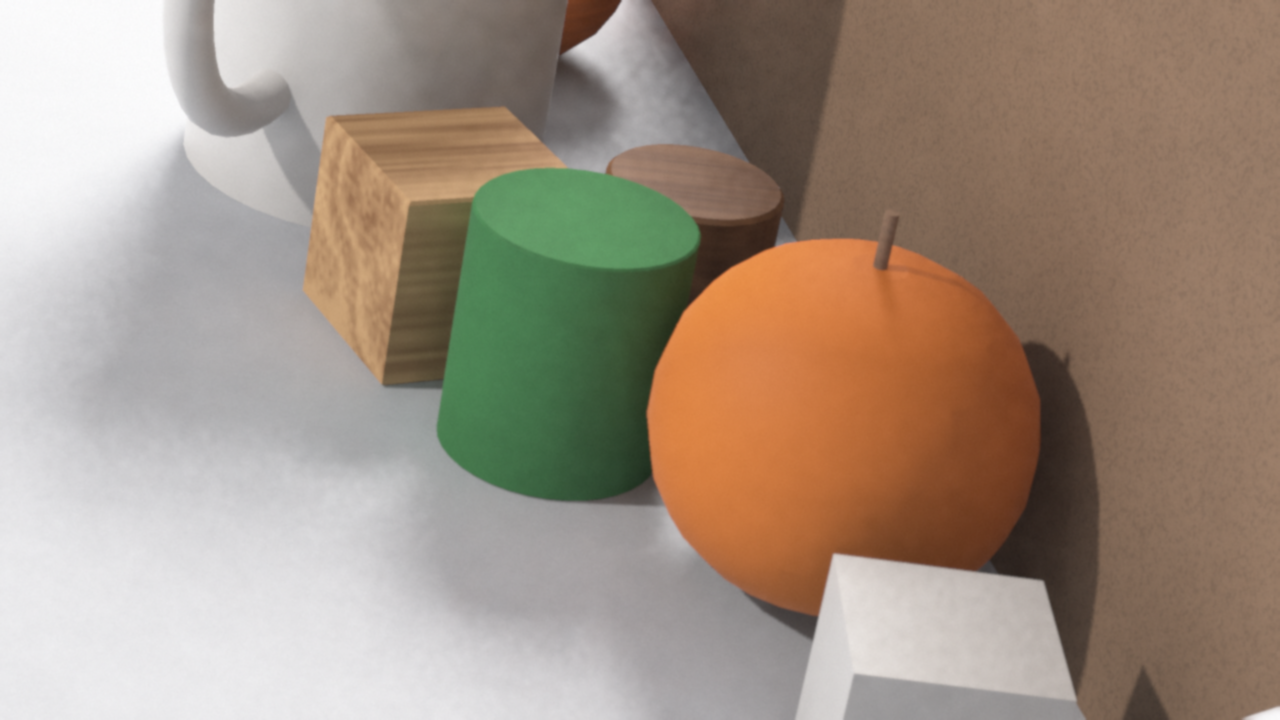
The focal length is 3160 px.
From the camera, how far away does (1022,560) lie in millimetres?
562

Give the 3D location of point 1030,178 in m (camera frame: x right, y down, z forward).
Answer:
(0.070, -0.033, 0.565)

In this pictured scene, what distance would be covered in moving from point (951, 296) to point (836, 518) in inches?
1.74

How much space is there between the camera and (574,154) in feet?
2.320

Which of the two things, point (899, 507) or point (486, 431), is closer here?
point (899, 507)

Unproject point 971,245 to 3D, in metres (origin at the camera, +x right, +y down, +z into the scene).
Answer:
(0.062, -0.021, 0.591)

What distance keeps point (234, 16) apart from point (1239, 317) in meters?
0.244

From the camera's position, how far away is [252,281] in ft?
2.051

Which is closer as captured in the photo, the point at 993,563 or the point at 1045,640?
the point at 1045,640

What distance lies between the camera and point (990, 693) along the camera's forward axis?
1.551 ft

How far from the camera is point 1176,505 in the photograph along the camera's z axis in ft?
1.655

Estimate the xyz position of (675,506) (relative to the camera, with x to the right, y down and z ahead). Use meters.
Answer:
(0.006, 0.025, 0.535)

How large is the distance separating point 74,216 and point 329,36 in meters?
0.063

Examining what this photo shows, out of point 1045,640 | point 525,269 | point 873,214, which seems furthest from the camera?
point 873,214

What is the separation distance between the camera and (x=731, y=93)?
73.4 cm

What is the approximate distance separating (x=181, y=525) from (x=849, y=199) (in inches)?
7.03

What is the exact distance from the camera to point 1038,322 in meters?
0.560

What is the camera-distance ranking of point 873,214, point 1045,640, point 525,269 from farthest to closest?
point 873,214 → point 525,269 → point 1045,640

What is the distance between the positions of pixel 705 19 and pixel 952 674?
311 millimetres

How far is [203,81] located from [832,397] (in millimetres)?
163

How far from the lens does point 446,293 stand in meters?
0.592

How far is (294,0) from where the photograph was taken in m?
0.632
